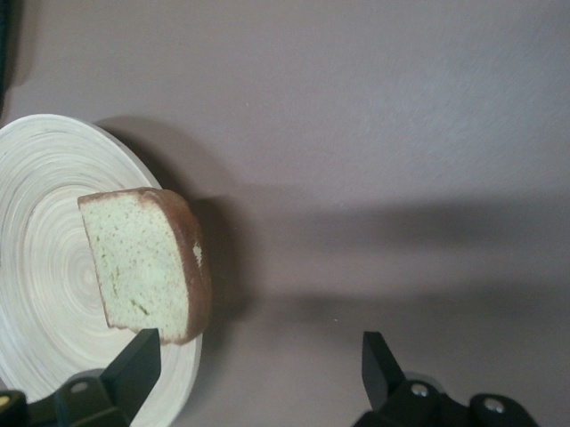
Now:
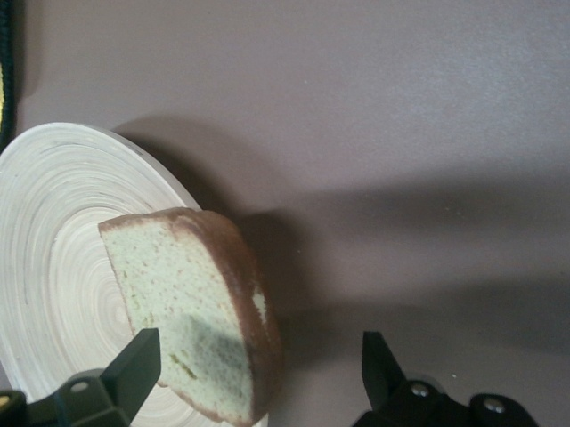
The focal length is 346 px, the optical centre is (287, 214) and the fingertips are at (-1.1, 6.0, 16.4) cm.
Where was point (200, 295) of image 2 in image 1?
[157, 247]
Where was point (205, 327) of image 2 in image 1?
[158, 272]
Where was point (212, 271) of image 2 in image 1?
[166, 229]
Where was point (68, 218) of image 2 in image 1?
[48, 193]
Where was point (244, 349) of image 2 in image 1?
[184, 283]
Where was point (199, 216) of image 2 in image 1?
[161, 192]
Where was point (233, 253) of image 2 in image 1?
[182, 218]
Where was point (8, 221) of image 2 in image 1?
out of view
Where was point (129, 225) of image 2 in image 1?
[106, 198]
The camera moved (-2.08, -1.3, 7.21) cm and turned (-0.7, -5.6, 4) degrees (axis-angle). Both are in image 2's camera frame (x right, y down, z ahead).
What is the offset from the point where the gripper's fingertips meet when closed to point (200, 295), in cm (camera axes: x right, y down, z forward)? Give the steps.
Match in image 1: (157, 247)
Lens distortion: small
Without the rotation = (157, 247) rotated by (0.7, 5.6, -4) degrees = (197, 249)
Shift in y = 249 - 295 = -46 px
Pixels from centre = 249 - 214 = 35 px
Depth = (focal length * move down - pixels from centre * move ahead) / shift = (346 * (-1.3) - 35 * 7.21) / (-46) = (-449.8 - 252.35) / (-46) = -702.15 / (-46) = 15.3 cm
Right of the camera = (x - centre x) * depth / focal length = (200 - 287) * 15.3 / 346 = -3.8 cm
Down from the camera = (y - centre y) * depth / focal length = (295 - 214) * 15.3 / 346 = 3.6 cm
Offset = (right, down, depth) - fingertips = (-3.8, 3.6, 15.3) - (-1.1, 6.0, 16.4) = (-2.7, -2.4, -1.1) cm
Between the fingers? no
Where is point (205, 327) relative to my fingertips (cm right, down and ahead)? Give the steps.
Match in image 1: (158, 272)
Lens distortion: small
Without the rotation = (158, 272) rotated by (0.7, 5.6, -4) degrees = (199, 273)
Shift in y = 273 - 327 = -54 px
Pixels from centre = 273 - 214 = 59 px
Depth = (focal length * move down - pixels from centre * move ahead) / shift = (346 * (-1.3) - 59 * 7.21) / (-54) = (-449.8 - 425.39) / (-54) = -875.19 / (-54) = 16.2 cm
Right of the camera = (x - centre x) * depth / focal length = (205 - 287) * 16.2 / 346 = -3.8 cm
Down from the camera = (y - centre y) * depth / focal length = (327 - 214) * 16.2 / 346 = 5.3 cm
Offset = (right, down, depth) - fingertips = (-3.8, 5.3, 16.2) - (-1.1, 6.0, 16.4) = (-2.7, -0.7, -0.2) cm
Between the fingers? maybe
